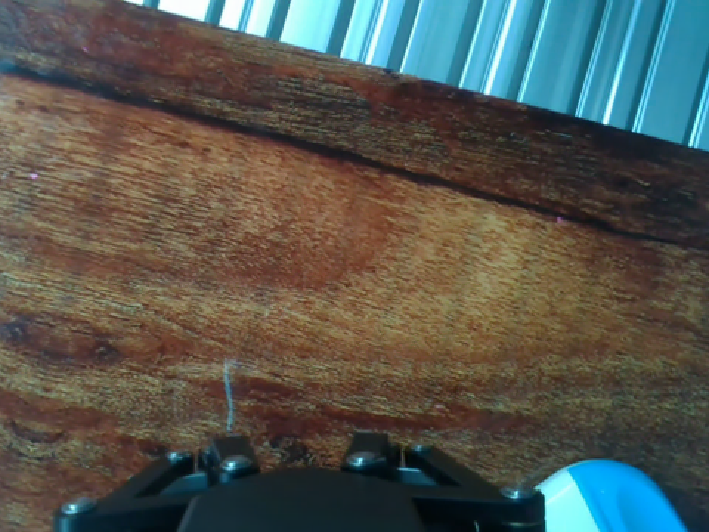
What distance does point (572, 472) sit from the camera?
1.388 feet

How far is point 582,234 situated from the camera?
0.44 m

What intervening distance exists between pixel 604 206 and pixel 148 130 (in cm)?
29.6

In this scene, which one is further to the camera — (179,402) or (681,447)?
(681,447)

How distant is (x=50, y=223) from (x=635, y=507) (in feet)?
1.31

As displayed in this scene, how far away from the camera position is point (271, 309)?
0.42 metres

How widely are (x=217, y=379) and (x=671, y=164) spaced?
0.32 meters

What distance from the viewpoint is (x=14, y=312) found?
40.3cm

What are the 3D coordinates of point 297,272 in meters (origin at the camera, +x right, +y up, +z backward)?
(-0.036, -0.004, -0.422)

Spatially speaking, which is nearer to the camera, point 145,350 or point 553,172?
point 145,350

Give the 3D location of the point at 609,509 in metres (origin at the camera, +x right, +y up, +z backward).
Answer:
(0.152, -0.146, -0.414)

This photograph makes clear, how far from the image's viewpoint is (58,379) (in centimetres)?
40.6

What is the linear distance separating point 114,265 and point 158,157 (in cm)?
7.3

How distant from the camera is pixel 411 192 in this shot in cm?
43.0

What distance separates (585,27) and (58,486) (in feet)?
1.46

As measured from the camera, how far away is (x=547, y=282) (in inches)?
17.31

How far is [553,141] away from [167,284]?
0.26 meters

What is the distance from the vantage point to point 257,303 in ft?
1.38

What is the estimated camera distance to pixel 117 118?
41.0 cm

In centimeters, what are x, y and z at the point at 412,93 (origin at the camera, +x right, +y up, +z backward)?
(3.7, 11.0, -43.0)

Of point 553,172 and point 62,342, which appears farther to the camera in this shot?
point 553,172
